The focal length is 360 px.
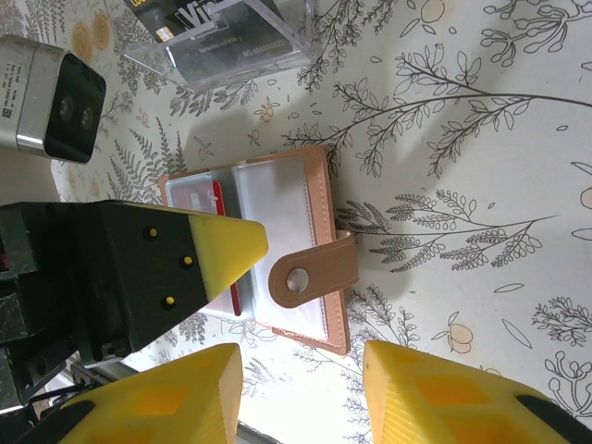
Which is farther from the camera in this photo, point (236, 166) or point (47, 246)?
point (236, 166)

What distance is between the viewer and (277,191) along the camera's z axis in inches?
7.51

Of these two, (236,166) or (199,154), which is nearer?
(236,166)

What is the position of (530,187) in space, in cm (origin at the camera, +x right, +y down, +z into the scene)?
(8.4, -1.2, 13.0)

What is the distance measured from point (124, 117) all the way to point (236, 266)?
0.213 m

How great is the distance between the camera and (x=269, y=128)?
201 millimetres

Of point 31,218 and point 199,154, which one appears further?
point 199,154

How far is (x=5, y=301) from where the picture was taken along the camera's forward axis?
0.369 feet

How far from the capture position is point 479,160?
0.454 feet

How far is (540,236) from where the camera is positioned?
13.0cm

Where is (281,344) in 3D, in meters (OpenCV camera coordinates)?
(-0.011, 0.078, 0.229)

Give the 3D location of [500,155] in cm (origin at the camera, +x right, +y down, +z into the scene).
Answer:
(7.5, -2.5, 13.4)

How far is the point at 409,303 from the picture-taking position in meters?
0.169

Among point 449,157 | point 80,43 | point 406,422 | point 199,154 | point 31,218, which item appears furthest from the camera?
point 80,43

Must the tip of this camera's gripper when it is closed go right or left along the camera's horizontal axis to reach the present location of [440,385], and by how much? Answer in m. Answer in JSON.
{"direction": "right", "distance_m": 0.027}

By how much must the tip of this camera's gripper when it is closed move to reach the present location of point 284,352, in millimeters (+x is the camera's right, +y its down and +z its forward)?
(-10, 48, 136)

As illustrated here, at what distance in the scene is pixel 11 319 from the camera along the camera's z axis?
113 millimetres

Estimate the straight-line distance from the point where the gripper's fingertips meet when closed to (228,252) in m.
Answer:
0.070

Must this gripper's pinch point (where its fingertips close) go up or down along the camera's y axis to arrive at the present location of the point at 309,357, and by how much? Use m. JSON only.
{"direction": "down", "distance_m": 0.046}

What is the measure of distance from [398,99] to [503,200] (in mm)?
59

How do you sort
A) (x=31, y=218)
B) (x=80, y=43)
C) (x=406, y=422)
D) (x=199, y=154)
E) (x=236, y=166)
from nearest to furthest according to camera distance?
(x=406, y=422)
(x=31, y=218)
(x=236, y=166)
(x=199, y=154)
(x=80, y=43)

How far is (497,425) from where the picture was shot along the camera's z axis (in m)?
0.058

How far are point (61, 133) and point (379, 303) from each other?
16.1 cm

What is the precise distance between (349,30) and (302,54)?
1.06 inches

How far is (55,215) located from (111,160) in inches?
8.35

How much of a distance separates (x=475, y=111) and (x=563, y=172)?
37 millimetres

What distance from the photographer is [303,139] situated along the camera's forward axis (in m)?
0.188
